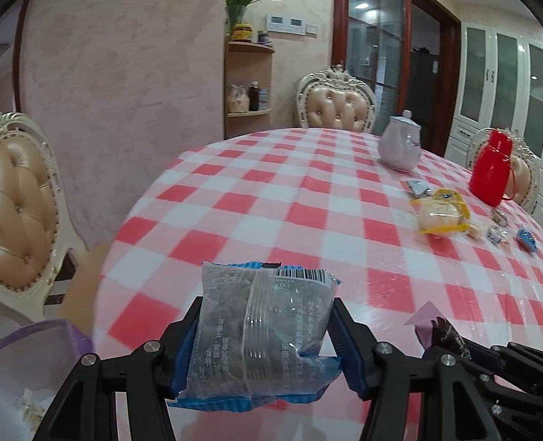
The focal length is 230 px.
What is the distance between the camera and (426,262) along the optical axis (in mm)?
251

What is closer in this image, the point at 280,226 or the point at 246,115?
the point at 280,226

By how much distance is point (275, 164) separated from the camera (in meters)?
0.490

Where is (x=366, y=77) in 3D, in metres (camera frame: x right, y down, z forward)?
(0.709, -1.094, 1.409)

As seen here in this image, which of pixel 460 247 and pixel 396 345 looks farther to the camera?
pixel 460 247

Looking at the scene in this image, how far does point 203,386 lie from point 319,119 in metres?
1.401

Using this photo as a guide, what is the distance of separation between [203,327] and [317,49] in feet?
5.110

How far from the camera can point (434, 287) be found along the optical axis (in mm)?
214

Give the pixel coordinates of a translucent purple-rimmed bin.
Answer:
[26, 362]

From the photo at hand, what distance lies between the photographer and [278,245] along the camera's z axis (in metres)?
0.267

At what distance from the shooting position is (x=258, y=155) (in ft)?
1.775

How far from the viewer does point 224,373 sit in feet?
0.239

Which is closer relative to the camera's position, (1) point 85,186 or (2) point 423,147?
(1) point 85,186

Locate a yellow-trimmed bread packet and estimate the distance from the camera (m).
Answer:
(439, 215), 0.278 m

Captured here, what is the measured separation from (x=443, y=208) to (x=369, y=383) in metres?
0.331

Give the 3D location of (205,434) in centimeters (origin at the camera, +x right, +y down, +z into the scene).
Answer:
(-4.3, 13.7, 9.8)

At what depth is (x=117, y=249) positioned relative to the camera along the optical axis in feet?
0.795

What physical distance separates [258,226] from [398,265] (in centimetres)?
18.3

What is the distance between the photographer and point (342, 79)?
3.986 ft
